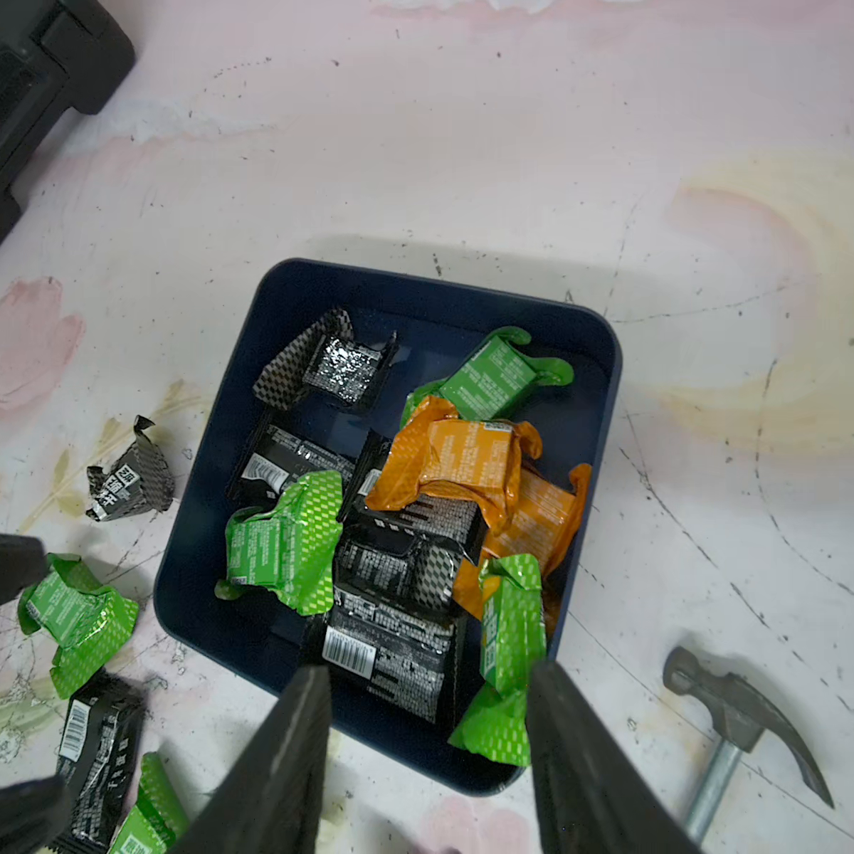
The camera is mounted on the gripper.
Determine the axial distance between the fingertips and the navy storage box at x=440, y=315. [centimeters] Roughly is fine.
20 centimeters
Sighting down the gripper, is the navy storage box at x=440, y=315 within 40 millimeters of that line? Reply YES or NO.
YES
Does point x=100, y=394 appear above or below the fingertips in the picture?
above
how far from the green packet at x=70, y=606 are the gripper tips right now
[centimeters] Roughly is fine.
30 centimeters
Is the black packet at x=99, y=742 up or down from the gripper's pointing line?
down
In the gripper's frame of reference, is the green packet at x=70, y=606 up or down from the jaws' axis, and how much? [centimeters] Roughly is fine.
14 centimeters down
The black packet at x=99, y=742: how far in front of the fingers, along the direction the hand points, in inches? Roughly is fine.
4 inches
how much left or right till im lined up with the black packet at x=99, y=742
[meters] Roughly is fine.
0.18 meters left
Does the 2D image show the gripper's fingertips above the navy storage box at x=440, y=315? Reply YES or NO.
NO
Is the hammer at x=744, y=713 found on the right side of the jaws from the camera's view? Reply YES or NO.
YES
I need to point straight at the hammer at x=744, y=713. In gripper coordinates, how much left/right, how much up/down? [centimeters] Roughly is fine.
13 centimeters right, then 10 centimeters down
